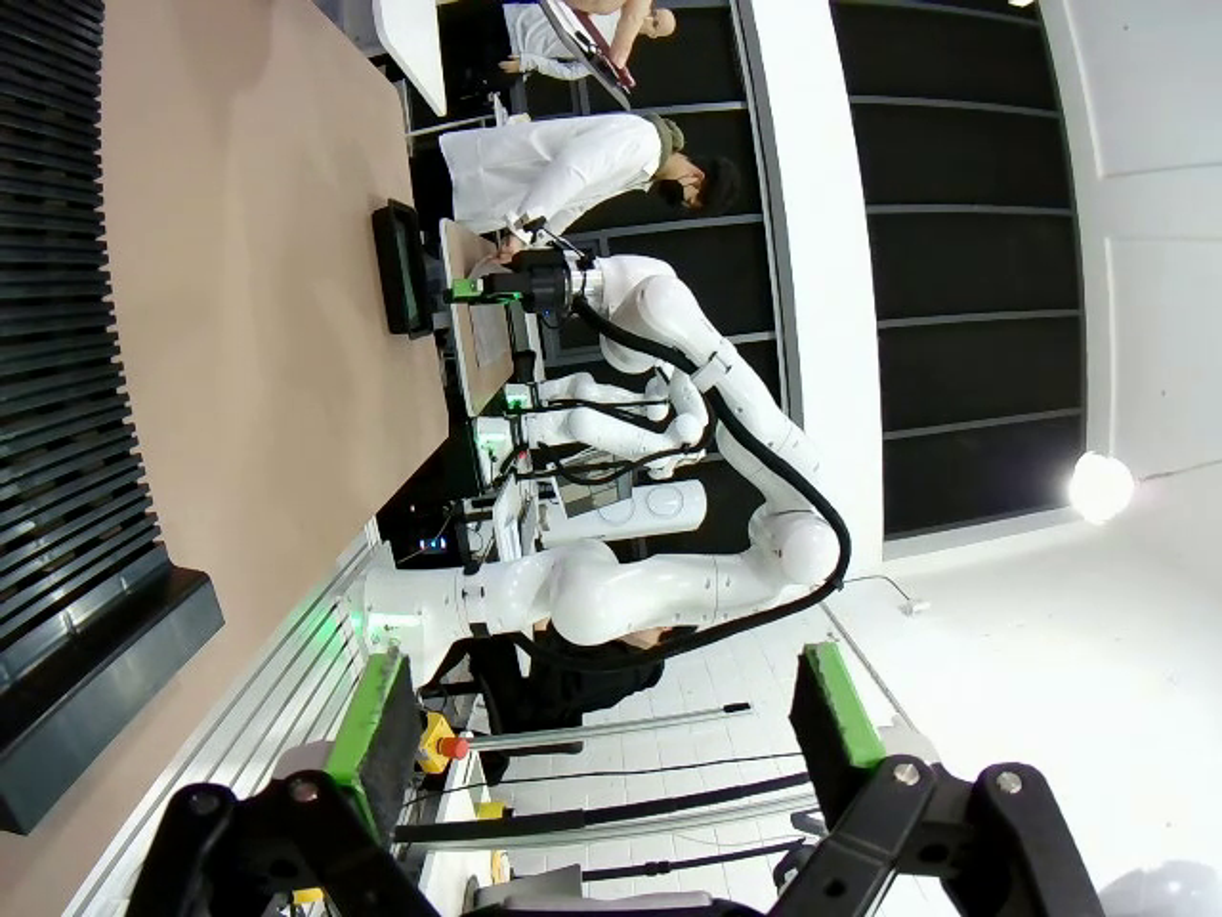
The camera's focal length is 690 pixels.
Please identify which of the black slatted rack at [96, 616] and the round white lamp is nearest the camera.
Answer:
The black slatted rack, by the look of it.
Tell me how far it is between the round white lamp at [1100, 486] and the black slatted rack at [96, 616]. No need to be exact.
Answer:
Just about 3441 mm.
